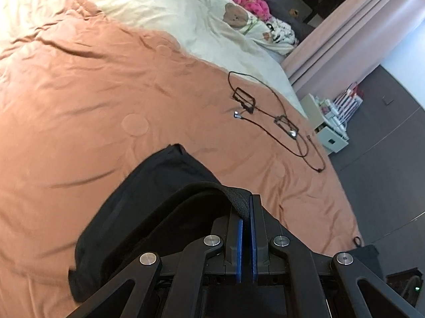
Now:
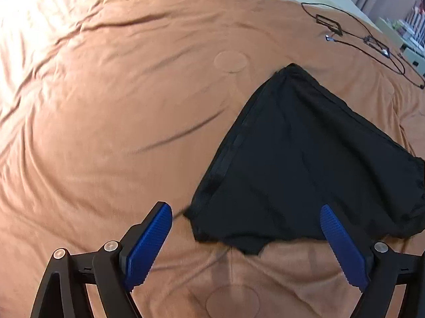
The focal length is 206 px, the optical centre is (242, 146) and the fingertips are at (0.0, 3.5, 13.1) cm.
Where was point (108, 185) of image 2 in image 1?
[21, 207]
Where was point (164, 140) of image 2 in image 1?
[66, 183]
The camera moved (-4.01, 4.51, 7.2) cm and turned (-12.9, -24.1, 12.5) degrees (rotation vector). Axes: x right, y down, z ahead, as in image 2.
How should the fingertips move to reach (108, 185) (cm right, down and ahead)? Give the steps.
Match in image 1: (21, 207)
Lens distortion: too large to triangulate
Depth by eye ≈ 19.5 cm
Right of the camera ≈ -15.2 cm
Down from the camera ≈ 4.5 cm
From the fingertips = (right, down, depth) - fingertips = (-15.2, 4.5, 19.5) - (0.0, 3.5, 13.1) = (-15.2, 1.0, 6.4) cm
Between the fingers? no
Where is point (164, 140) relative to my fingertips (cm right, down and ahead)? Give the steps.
Match in image 1: (66, 183)
Lens distortion: too large to triangulate
Depth by eye ≈ 23.9 cm
Right of the camera ≈ -9.5 cm
Down from the camera ≈ -0.7 cm
From the fingertips = (right, down, depth) - fingertips = (-9.5, -0.7, 23.9) - (0.0, 3.5, 13.1) = (-9.5, -4.2, 10.8) cm
Between the fingers? no
